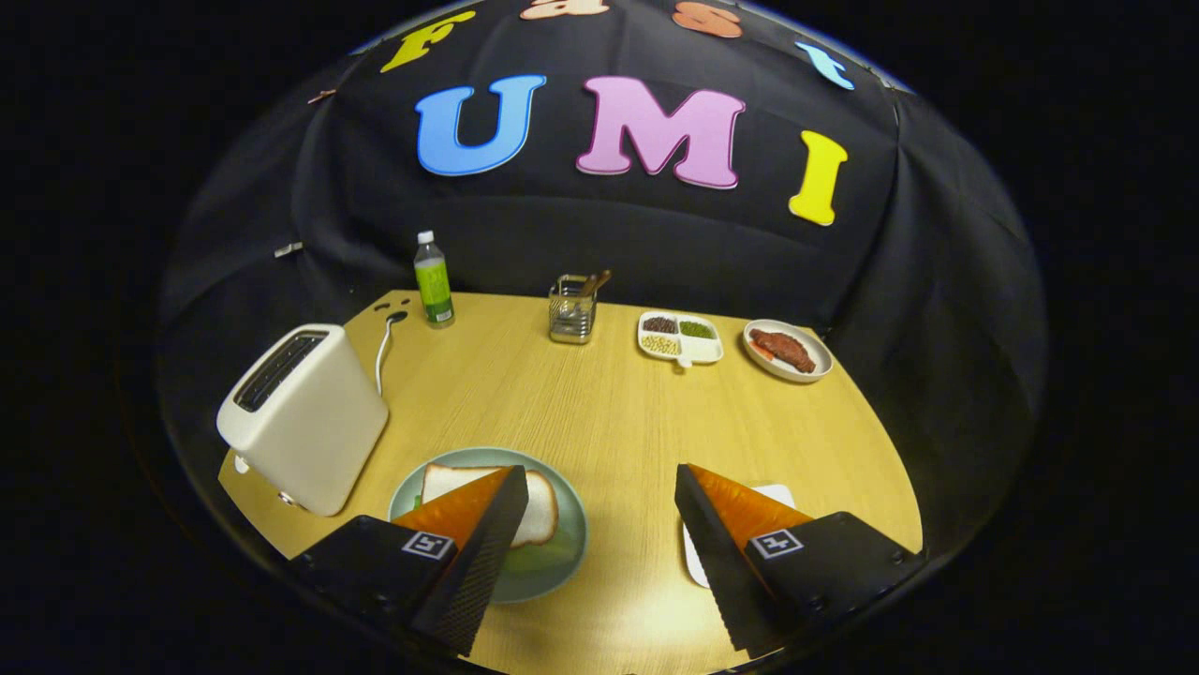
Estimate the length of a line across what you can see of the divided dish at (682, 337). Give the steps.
True span ≈ 16.4 cm
Opposite edges: (637, 334), (722, 346)
Span in pixels = √((722 - 637)² + (346 - 334)²) = 86 px
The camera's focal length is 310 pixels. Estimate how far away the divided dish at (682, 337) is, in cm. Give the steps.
Depth = focal length × true span / span in pixels = 310 × 16.4 / 86 = 59.1 cm
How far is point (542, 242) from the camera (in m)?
0.67
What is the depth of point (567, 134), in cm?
49.3
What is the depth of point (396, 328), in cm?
56.7
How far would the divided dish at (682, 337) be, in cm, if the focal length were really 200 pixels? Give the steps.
Depth = focal length × true span / span in pixels = 200 × 16.4 / 86 = 38.1 cm
